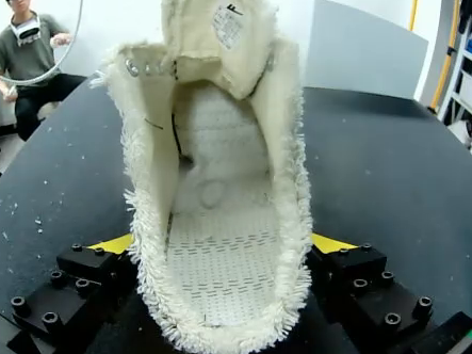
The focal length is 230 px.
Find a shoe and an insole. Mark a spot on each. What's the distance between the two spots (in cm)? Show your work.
Shoe: pixel (207, 99), depth ≈ 16.8 cm
Insole: pixel (224, 238), depth ≈ 11.5 cm
Offset across the image ≈ 8.8 cm
Depth offset = 16.8 - 11.5 = 5.3 cm
Distance = √(offset across the image² + depth offset²) = √(8.8² + 5.3²) = 10.3 cm
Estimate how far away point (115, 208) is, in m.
0.139
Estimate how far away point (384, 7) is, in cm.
116.3
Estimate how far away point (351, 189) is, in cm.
15.7
